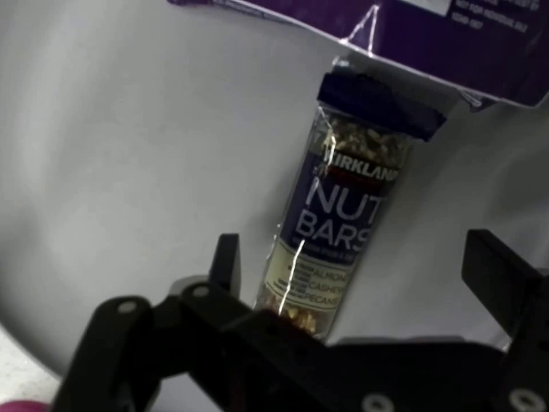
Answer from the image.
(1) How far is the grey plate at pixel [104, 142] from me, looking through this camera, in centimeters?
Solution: 17.0 cm
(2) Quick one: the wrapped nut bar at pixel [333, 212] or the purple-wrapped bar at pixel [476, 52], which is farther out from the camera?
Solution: the wrapped nut bar
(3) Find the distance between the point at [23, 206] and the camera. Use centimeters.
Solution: 17.9 cm
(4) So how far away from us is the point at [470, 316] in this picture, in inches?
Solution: 7.9 in
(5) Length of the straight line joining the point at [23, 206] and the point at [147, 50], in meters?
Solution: 0.087 m
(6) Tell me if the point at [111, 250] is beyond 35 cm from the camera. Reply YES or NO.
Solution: NO
